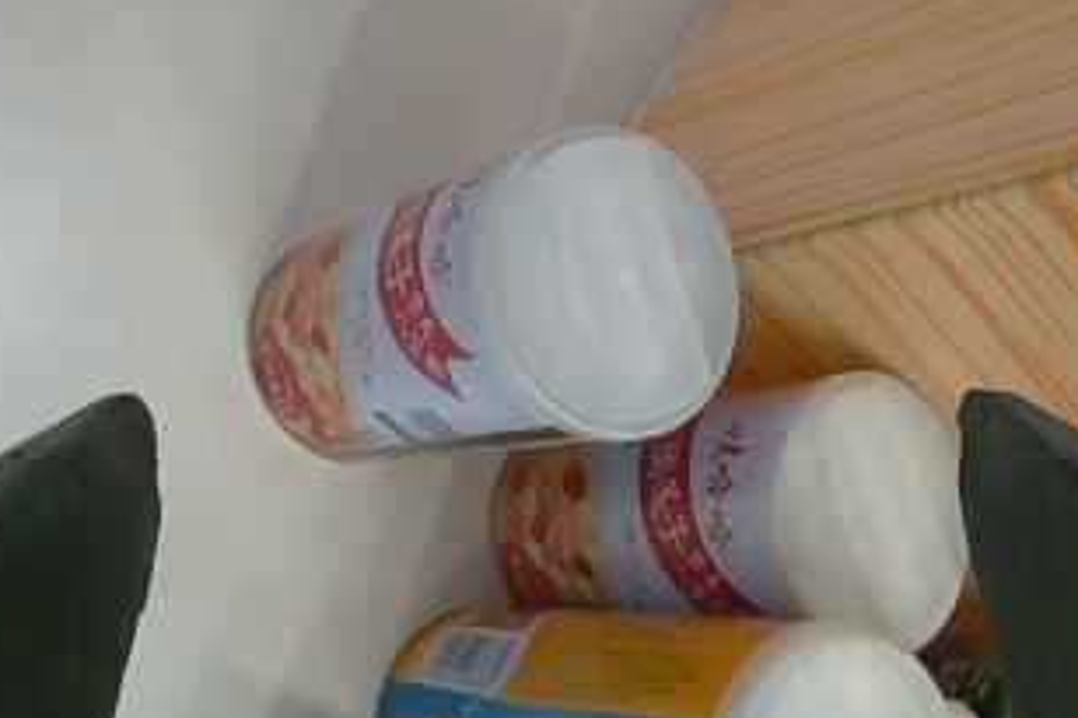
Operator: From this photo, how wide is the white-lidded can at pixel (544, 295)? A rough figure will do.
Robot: That'd be about 6cm.
